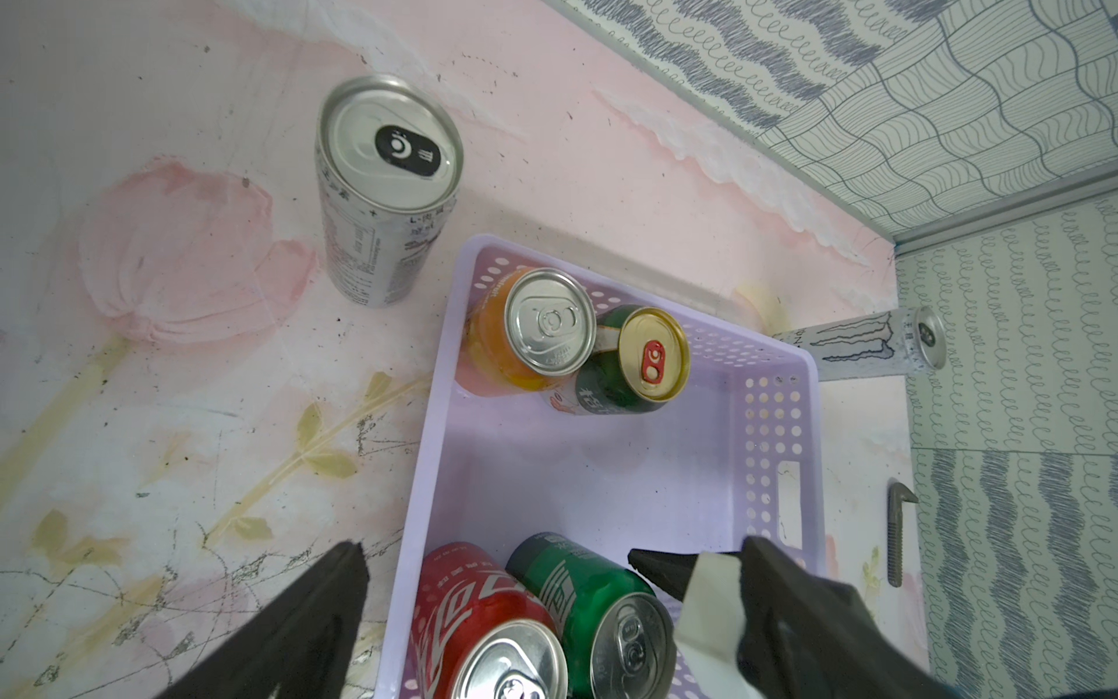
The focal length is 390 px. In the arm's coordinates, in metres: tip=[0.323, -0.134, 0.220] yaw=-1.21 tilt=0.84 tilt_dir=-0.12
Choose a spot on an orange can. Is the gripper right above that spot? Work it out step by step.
Orange can: pixel (533, 327)
Going straight down, the gripper lands at: (417, 490)
Error right in the picture ≈ 0.033 m
Error up in the picture ≈ 0.082 m
Picture right, in the arm's axes = (cos(yaw), sin(yaw)) = (cos(-1.21), sin(-1.21)) = (0.353, -0.936)
Picture up, in the arm's axes = (-sin(yaw), cos(yaw)) = (0.936, 0.353)
Move = error right × picture right + error up × picture up = 0.033 × (0.353, -0.936) + 0.082 × (0.936, 0.353) = (0.088, -0.002) m
Target = tip + move = (0.323, -0.134) + (0.088, -0.002) = (0.411, -0.136) m
Distance to move = √(0.088² + (-0.002)²) = 0.088 m
Lined up (within 0.02 m)? 0.088 ≥ 0.02, so no
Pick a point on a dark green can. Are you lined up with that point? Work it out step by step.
Dark green can: pixel (635, 363)
Going straight down, the gripper lands at: (417, 490)
Error right in the picture ≈ 0.101 m
Error up in the picture ≈ 0.071 m
Picture right, in the arm's axes = (cos(yaw), sin(yaw)) = (cos(-1.21), sin(-1.21)) = (0.353, -0.936)
Picture up, in the arm's axes = (-sin(yaw), cos(yaw)) = (0.936, 0.353)
Move = error right × picture right + error up × picture up = 0.101 × (0.353, -0.936) + 0.071 × (0.936, 0.353) = (0.102, -0.069) m
Target = tip + move = (0.323, -0.134) + (0.102, -0.069) = (0.425, -0.203) m
Distance to move = √(0.102² + (-0.069)²) = 0.123 m
Lined up (within 0.02 m)? 0.123 ≥ 0.02, so no
